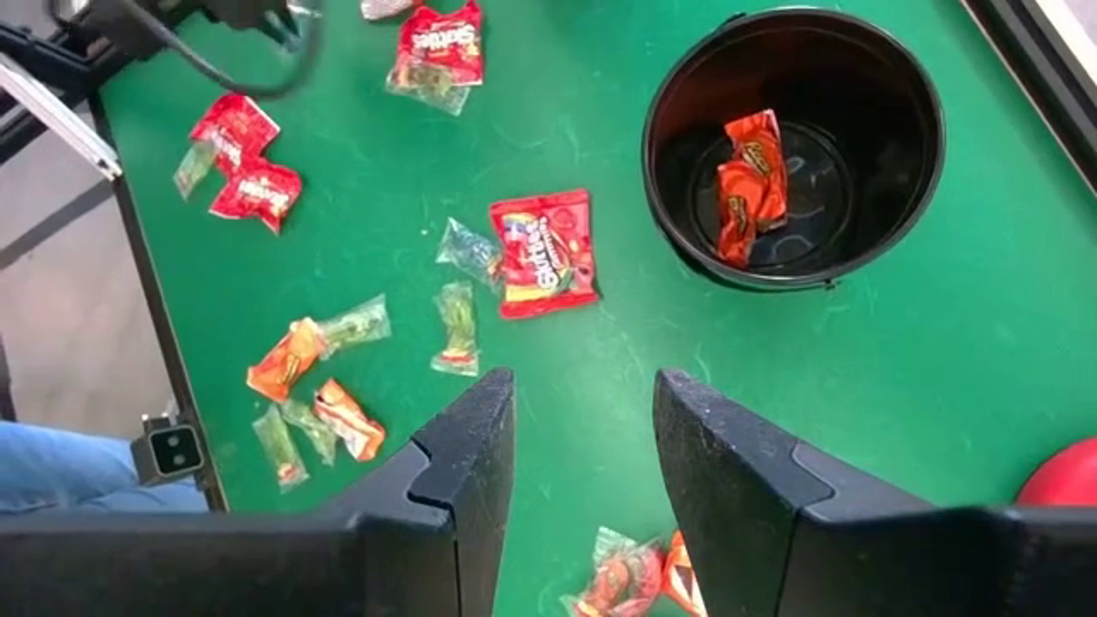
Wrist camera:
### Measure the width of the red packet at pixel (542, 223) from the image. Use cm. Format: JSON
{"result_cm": 7.0}

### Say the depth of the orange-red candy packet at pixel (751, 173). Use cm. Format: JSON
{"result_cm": 37.1}

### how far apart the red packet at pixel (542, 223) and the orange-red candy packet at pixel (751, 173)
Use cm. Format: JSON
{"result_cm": 15.6}

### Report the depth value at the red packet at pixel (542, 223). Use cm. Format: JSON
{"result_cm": 43.7}

